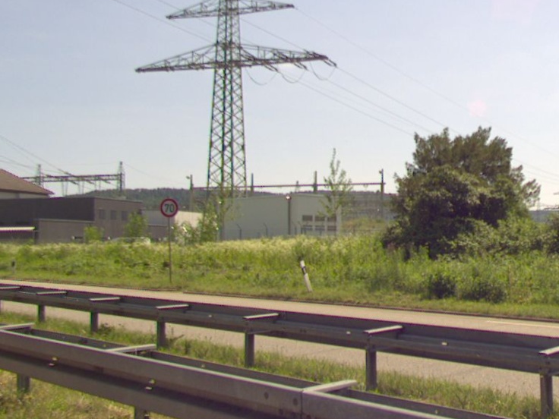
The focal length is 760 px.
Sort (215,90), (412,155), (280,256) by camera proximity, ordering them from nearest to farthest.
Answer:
(280,256), (412,155), (215,90)

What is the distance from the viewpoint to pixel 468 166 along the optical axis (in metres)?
33.4

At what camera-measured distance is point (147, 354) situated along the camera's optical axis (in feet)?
32.5

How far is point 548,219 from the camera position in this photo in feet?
89.0

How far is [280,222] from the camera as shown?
45141mm

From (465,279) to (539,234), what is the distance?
8795 millimetres

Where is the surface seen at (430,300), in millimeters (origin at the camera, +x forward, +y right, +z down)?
(20194, 4097, 2424)

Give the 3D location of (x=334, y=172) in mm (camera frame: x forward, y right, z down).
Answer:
(38103, 2820, -1800)

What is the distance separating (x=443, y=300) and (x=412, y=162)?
16.4 m

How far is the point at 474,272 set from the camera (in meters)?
22.8

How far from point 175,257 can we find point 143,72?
121 ft

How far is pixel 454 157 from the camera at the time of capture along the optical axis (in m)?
34.4

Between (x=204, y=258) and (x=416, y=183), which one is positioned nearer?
(x=416, y=183)

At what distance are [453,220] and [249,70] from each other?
40389 millimetres

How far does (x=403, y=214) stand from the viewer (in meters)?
33.7

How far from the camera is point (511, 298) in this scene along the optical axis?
1849cm

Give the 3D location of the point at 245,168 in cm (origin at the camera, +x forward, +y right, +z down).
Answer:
(6870, -272, -345)

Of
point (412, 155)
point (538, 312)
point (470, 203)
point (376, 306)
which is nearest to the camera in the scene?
point (538, 312)

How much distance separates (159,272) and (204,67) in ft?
115

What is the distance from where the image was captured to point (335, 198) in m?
38.1

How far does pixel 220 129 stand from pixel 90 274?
33.8 meters

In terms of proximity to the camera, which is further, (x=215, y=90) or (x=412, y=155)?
(x=215, y=90)
